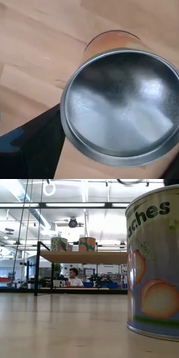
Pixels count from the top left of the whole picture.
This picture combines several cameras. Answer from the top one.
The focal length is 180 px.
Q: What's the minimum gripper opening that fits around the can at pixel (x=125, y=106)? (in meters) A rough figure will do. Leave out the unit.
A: 0.06
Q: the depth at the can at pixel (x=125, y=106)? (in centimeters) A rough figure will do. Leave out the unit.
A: 10
